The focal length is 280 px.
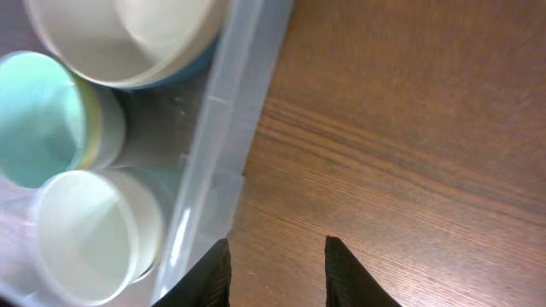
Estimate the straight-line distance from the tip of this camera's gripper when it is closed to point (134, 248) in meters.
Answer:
0.10

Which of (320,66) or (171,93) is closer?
(320,66)

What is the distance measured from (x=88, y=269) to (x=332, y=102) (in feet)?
0.72

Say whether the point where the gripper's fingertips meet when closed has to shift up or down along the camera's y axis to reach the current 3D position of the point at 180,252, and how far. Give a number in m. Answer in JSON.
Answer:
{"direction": "down", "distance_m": 0.025}

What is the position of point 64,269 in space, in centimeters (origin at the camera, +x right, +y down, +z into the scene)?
(-12.5, 7.1, 16.6)

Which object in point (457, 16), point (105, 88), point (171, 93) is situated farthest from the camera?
point (171, 93)

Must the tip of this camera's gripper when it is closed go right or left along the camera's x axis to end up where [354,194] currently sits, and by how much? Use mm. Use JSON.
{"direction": "right", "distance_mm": 75}

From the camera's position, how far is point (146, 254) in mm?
165

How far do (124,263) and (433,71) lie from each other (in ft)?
0.89

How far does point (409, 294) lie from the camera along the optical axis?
0.24 metres

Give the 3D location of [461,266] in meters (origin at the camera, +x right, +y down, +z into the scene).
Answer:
(0.160, 0.096, 0.230)

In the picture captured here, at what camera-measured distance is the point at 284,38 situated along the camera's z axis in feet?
0.84

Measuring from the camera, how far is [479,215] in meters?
0.23

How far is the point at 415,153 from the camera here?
0.23 m

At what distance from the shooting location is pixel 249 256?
0.900 feet

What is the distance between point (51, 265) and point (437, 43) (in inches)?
12.58

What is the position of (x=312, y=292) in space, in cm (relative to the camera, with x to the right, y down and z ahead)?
(4.0, 13.3, 26.1)

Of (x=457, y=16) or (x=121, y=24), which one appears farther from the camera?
(x=121, y=24)

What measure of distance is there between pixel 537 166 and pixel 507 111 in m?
0.05

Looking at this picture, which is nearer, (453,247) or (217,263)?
(217,263)

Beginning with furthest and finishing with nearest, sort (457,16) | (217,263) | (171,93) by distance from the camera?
1. (171,93)
2. (457,16)
3. (217,263)

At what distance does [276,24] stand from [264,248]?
0.21 m

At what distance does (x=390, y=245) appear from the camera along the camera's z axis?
243 mm

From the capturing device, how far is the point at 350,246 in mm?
251

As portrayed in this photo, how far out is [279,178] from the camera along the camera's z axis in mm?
264

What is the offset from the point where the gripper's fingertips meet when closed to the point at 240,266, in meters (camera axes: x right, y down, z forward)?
(-0.030, 0.079, 0.182)

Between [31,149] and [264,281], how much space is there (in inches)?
10.66
